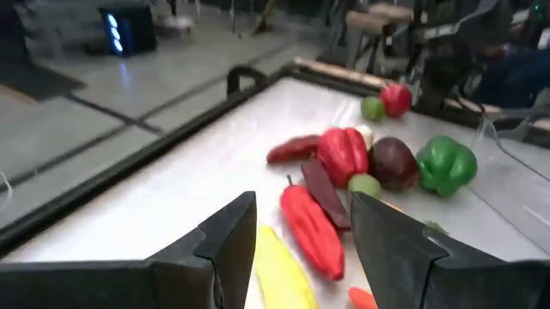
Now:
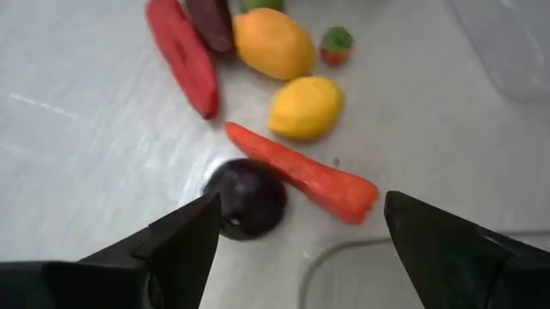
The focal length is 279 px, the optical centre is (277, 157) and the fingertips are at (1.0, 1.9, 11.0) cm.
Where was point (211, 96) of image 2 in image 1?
[342, 260]
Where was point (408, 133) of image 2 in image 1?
out of view
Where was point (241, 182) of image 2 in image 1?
out of view
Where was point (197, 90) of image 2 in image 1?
[328, 254]
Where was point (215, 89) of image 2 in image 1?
[344, 255]
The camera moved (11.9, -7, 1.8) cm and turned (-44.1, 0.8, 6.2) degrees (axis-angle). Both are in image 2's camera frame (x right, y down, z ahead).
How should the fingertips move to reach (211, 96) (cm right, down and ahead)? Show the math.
Match in image 1: (342, 260)
Lens distortion: small
Without the rotation = (342, 260) rotated by (44.1, -0.8, -6.2) degrees = (339, 26)
Parallax in x = 339 - 211 = 128 px
Pixels from centre = 339 - 277 = 62 px
Depth = (focal length * move right - pixels from centre * move ahead) / parallax = (279 * 11.9 - 62 * 1.8) / 128 = (3320.1 - 111.6) / 128 = 3208.5 / 128 = 25.1 cm
Right of the camera = (x - centre x) * depth / focal length = (211 - 277) * 25.1 / 279 = -5.9 cm
Down from the camera = (y - centre y) * depth / focal length = (96 - 157) * 25.1 / 279 = -5.5 cm
From the fingertips = (right, down, depth) - fingertips = (-5.9, -5.5, 25.1) - (1.0, 1.9, 11.0) = (-6.9, -7.4, 14.1) cm
Between the fingers? no
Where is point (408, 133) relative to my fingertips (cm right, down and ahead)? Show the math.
Match in image 1: out of view, so can't triangulate
Estimated depth: about 28.5 cm
Right of the camera = (x - centre x) * depth / focal length = (408 - 277) * 28.5 / 279 = 13.4 cm
Down from the camera = (y - centre y) * depth / focal length = (133 - 157) * 28.5 / 279 = -2.5 cm
From the fingertips = (right, down, depth) - fingertips = (13.4, -2.5, 28.5) - (1.0, 1.9, 11.0) = (12.4, -4.4, 17.5) cm
Between the fingers? no
